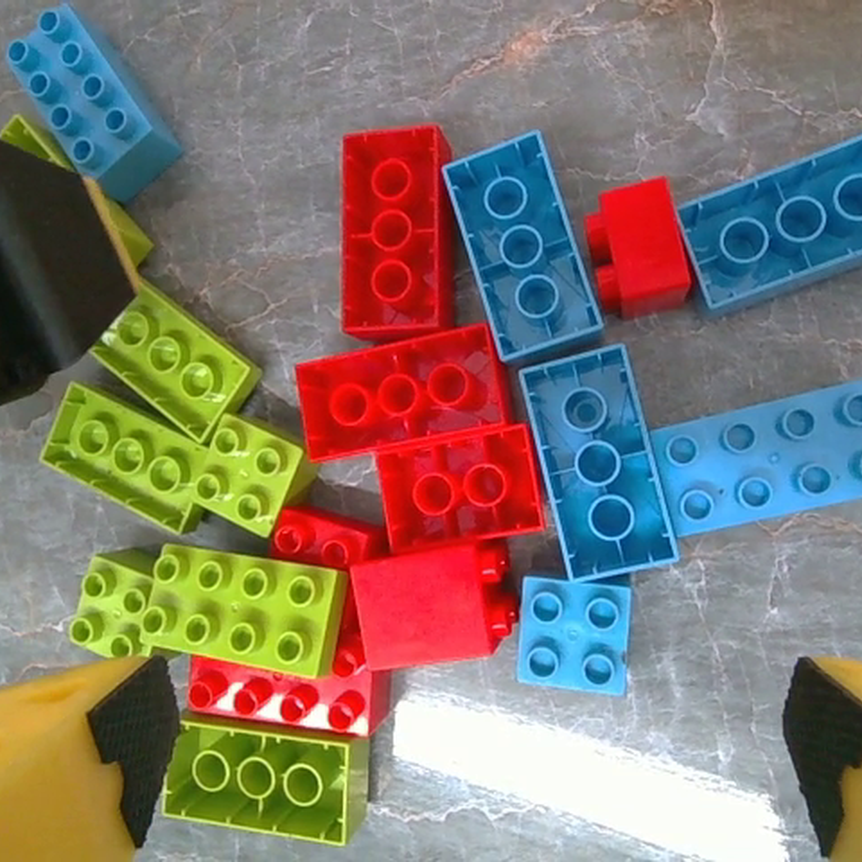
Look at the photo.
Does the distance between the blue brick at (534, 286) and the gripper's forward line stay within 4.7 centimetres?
yes

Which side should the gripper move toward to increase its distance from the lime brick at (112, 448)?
right

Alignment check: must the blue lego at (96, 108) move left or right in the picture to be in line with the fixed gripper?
right

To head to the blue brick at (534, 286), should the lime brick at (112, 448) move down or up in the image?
up

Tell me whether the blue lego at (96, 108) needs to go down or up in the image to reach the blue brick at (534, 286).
down

